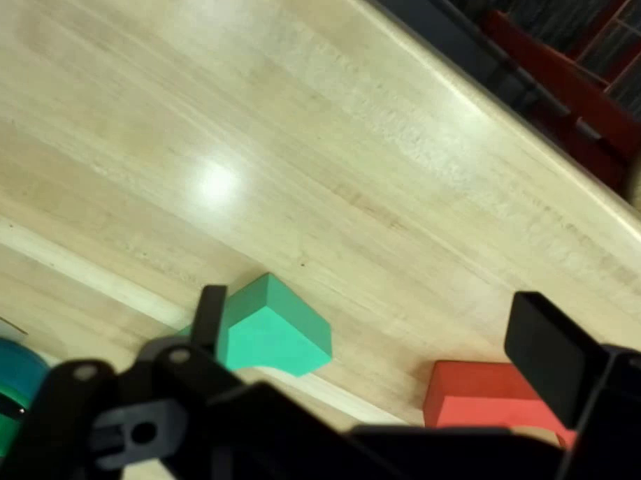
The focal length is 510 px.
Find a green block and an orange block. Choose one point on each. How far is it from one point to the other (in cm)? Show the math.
Green block: at (278, 342), depth ≈ 37.5 cm
Orange block: at (481, 404), depth ≈ 40.2 cm
Gap across the image ≈ 16.9 cm
Depth gap = 40.2 - 37.5 = 2.7 cm
Straight-line distance = √(gap across the image² + depth gap²) = √(16.9² + 2.7²) = 17.1 cm
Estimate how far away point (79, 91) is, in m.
0.31
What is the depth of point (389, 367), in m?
0.44
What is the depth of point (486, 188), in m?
0.33
